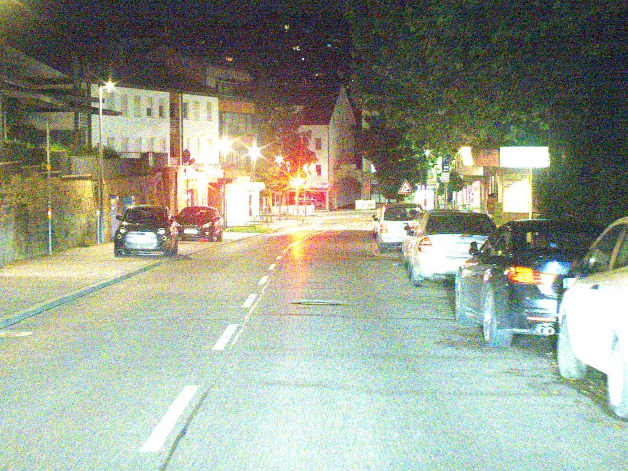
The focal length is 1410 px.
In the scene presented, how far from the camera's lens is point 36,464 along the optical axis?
28.1 ft

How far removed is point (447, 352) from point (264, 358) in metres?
2.07

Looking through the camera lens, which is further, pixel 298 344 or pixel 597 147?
pixel 597 147

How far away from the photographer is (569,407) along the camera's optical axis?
1100cm

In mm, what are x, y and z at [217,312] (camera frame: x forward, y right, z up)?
(20782, -1423, -1120)

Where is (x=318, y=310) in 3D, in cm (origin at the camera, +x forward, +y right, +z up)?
(2079, 6, -110)

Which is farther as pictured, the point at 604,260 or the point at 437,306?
the point at 437,306

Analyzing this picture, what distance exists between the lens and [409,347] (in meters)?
15.6

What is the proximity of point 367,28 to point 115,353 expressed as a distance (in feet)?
95.0

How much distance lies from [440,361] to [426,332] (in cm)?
328

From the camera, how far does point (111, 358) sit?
14761 mm

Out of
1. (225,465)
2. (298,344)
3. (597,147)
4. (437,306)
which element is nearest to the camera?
(225,465)

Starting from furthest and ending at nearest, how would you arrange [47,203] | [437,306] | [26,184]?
[47,203]
[26,184]
[437,306]

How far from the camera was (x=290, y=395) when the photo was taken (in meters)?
11.3

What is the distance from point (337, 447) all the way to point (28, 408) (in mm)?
3048

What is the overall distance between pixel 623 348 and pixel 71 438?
13.5 ft

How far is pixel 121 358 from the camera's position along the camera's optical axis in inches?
581

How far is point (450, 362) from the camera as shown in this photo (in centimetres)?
1416

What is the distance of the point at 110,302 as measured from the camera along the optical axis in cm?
2322

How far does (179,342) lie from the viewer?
16074 millimetres

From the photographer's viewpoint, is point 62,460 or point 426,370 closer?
point 62,460

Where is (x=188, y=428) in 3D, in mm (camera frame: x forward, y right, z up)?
(9705, -865, -1316)

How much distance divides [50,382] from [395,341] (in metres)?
5.08
